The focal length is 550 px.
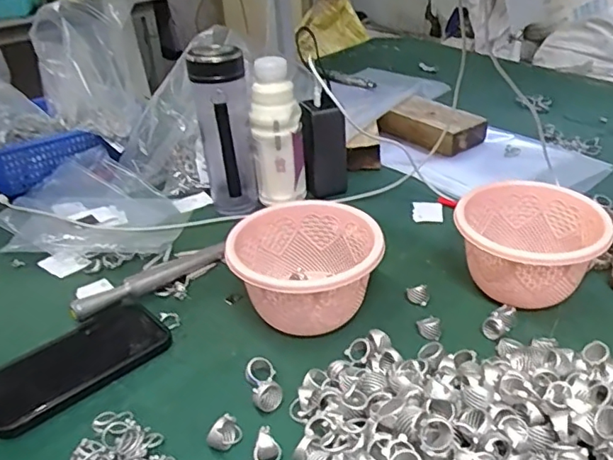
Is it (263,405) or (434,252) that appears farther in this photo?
(434,252)

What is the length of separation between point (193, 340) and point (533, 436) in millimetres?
319

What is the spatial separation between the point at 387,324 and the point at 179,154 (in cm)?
45.2

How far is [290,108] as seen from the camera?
70.3 centimetres

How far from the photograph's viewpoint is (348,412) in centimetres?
41.9

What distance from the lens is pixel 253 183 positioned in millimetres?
772

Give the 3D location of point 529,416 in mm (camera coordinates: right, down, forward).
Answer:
(167, 140, 400)

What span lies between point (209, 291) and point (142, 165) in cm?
31.9

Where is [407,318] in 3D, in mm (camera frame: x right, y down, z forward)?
(105, 91, 559)

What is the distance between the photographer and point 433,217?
2.381ft

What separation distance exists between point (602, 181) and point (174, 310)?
2.033ft

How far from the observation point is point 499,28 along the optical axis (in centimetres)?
204.9

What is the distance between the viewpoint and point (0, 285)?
0.703m

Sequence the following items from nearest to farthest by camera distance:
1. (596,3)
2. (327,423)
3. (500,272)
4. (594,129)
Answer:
(327,423) < (500,272) < (594,129) < (596,3)

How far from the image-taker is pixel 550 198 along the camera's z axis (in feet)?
1.950

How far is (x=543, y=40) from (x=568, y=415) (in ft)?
6.518

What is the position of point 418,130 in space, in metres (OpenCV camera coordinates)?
(0.190, -0.169, 0.921)

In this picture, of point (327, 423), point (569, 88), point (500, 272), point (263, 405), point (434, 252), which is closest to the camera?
point (327, 423)

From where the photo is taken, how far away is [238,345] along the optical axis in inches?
20.91

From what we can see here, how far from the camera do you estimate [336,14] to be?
6.234ft

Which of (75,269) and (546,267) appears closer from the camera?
(546,267)

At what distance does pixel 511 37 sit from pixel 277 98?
168.4cm

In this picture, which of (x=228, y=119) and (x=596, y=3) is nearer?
(x=228, y=119)
